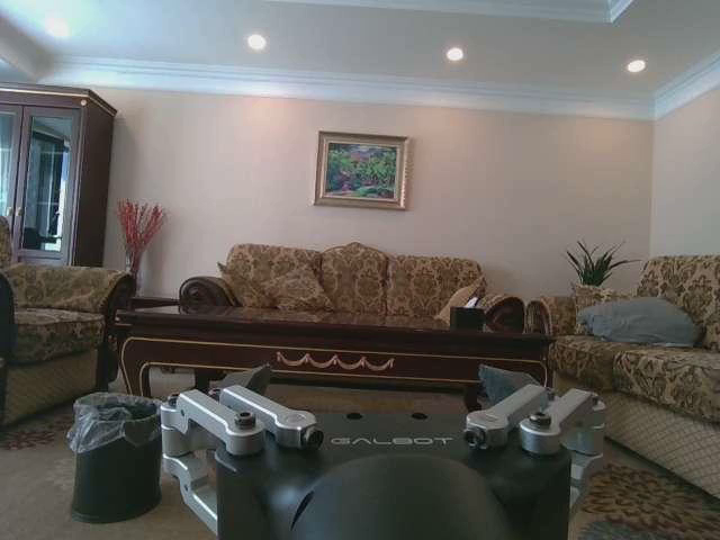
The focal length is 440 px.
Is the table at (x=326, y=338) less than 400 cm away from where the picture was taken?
yes

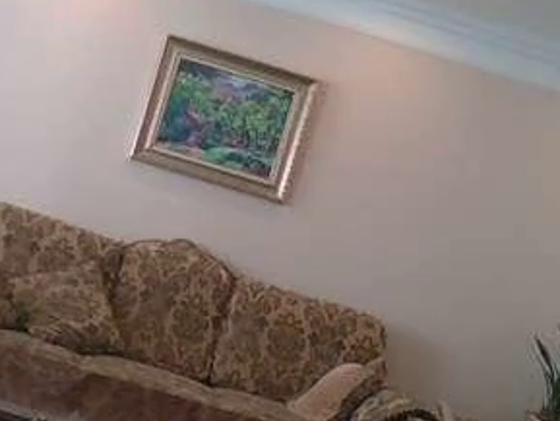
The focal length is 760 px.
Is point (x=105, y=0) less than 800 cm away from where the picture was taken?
yes

